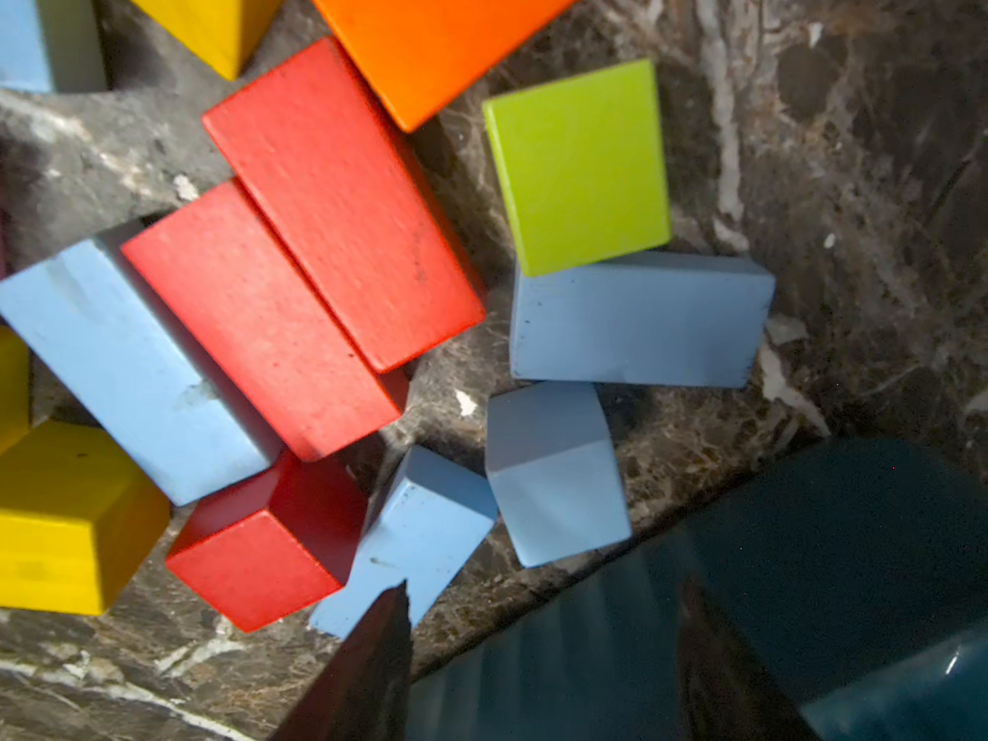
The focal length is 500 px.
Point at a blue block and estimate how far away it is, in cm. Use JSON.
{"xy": [652, 319], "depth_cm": 11.7}
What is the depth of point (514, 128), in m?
0.08
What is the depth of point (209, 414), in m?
0.12
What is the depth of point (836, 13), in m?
0.11
